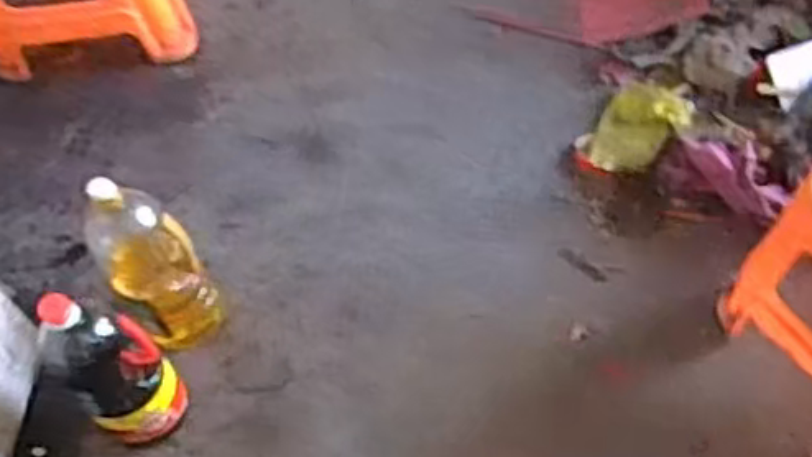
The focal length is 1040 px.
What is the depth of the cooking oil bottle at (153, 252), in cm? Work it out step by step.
Opposite edges: (103, 176), (192, 345)
True size ≈ 24.8 cm
Size in pixels = √((192 − 103)² + (345 − 176)²) = 191 px
Distance from the camera = focal length × true size ÷ size in pixels = 1040 × 24.8 ÷ 191 = 135.0 cm
